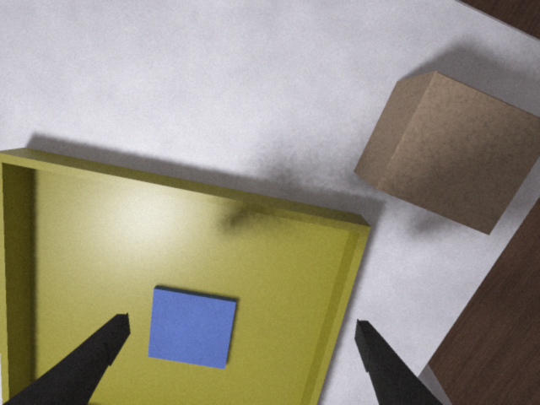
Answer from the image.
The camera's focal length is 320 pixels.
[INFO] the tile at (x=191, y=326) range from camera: 23.4 cm
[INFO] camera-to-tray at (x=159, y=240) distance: 22.1 cm
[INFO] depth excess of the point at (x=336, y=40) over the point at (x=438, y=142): 3.5 cm
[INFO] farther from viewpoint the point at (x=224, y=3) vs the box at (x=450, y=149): the point at (x=224, y=3)
